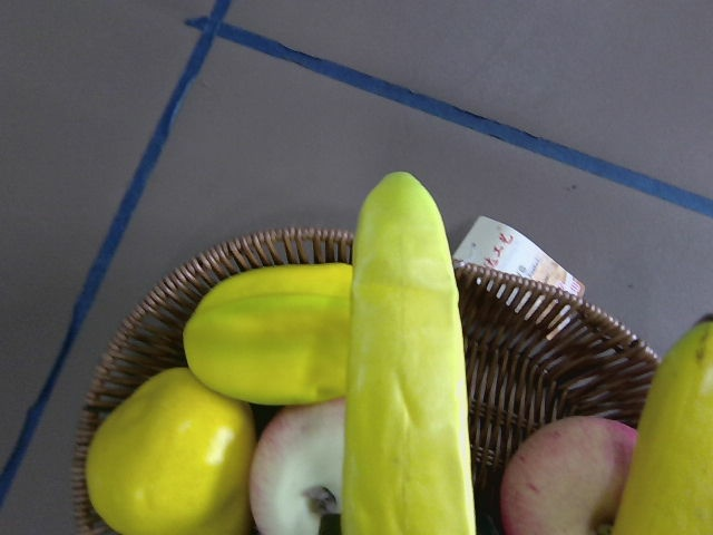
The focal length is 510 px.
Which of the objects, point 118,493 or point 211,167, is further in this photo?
point 211,167

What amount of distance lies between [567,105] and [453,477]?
26.9 cm

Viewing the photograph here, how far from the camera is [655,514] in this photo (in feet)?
0.583

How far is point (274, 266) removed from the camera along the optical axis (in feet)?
0.866

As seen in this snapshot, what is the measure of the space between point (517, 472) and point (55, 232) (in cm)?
29.2

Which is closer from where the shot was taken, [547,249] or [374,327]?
[374,327]

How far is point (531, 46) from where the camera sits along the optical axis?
0.315 m

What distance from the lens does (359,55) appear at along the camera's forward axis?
320mm

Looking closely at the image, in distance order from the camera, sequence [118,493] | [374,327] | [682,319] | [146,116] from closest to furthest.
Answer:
[374,327] < [118,493] < [682,319] < [146,116]

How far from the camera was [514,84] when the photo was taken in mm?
313

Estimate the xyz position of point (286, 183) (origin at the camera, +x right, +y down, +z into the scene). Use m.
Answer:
(-0.043, -0.050, 0.311)

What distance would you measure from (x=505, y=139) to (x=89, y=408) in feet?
0.885

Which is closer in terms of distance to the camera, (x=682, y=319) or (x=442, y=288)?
(x=442, y=288)

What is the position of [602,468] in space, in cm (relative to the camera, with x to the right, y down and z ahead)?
(9.9, 8.2, 20.9)

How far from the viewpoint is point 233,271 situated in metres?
0.266

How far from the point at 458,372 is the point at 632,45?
292mm

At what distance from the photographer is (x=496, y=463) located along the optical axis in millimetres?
275

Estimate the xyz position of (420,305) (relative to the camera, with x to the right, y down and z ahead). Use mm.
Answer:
(14, 9, 118)

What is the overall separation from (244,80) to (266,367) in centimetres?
18.8

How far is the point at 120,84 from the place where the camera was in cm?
32.5

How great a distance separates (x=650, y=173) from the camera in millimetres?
302

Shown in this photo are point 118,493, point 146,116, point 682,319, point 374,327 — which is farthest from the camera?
point 146,116

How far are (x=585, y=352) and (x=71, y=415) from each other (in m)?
0.288
